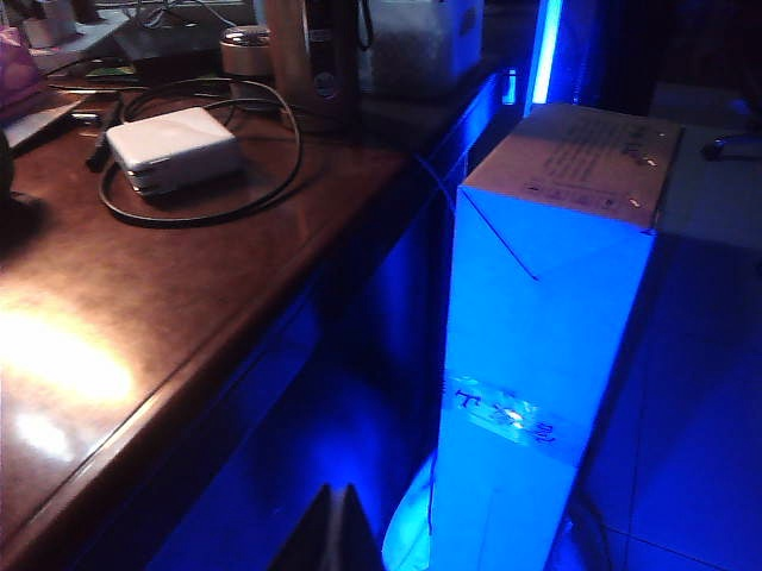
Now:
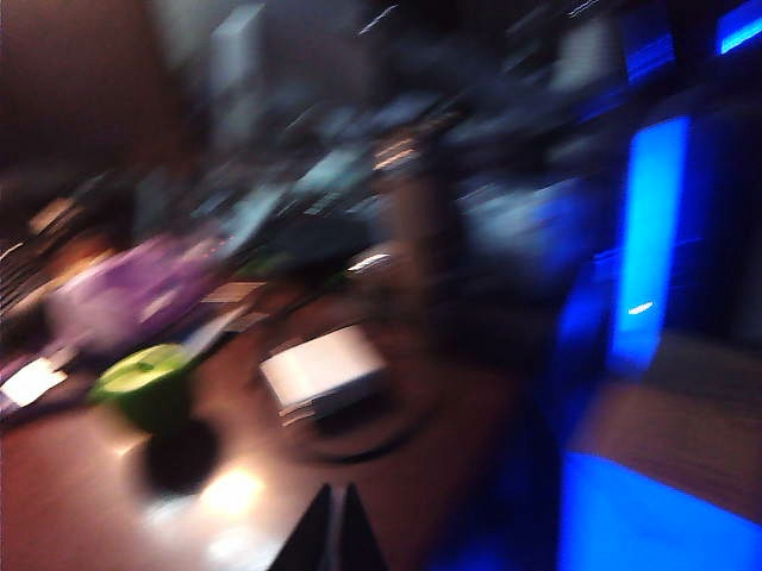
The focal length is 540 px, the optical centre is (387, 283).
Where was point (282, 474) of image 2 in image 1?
[121, 235]
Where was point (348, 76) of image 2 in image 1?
out of view
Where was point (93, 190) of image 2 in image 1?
out of view
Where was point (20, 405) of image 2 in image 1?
out of view
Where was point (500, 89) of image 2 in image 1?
out of view
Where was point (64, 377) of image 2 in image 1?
out of view
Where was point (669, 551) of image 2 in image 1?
[559, 290]
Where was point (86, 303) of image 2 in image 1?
out of view
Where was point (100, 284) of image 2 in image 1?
out of view
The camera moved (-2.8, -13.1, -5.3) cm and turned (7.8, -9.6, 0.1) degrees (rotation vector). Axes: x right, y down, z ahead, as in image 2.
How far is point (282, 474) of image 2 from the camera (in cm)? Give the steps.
Match in image 1: (121, 235)
Lens distortion: small
With the camera's turn undone = (121, 235) rotated by (-7.8, 9.6, -0.1) degrees = (226, 310)
Disparity in y = 310 - 474 = -164 px
Pixels from centre = 310 - 283 = 27 px
Depth = (focal length * move down - pixels from centre * move ahead) / disparity = (540 * (-13.1) - 27 * (-5.3)) / (-164) = (-7074 - (-143.1)) / (-164) = -6930.9 / (-164) = 42.3 cm
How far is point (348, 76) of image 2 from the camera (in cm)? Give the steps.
Match in image 1: out of view, so can't triangulate
Depth ≈ 116.5 cm
